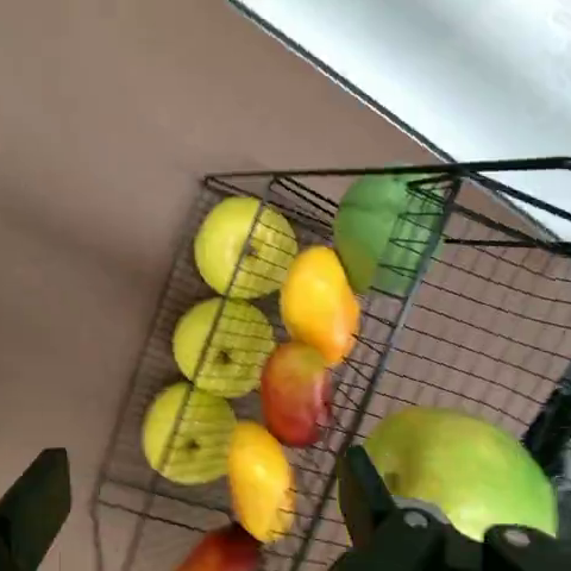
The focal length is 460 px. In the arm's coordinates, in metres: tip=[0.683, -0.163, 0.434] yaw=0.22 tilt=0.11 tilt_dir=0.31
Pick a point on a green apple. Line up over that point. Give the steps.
Green apple: at (264, 256)
Going straight down, the gripper lands at: (189, 296)
Offset right in the image ≈ 0.077 m
Offset up in the image ≈ 0.052 m
Image right, in the arm's axes = (cos(yaw), sin(yaw)) = (cos(0.22), sin(0.22)) = (0.976, 0.218)
Image up, in the arm's axes = (-sin(yaw), cos(yaw)) = (-0.218, 0.976)
Move = offset right · image right + offset up · image up = 0.077 · (0.976, 0.218) + 0.052 · (-0.218, 0.976) = (0.064, 0.068) m
New position = tip + move = (0.683, -0.163) + (0.064, 0.068) = (0.747, -0.095) m
Length of the move = √(0.064² + 0.068²) = 0.093 m
Lined up to begin with (within 0.02 m)? 0.093 ≥ 0.02, so no
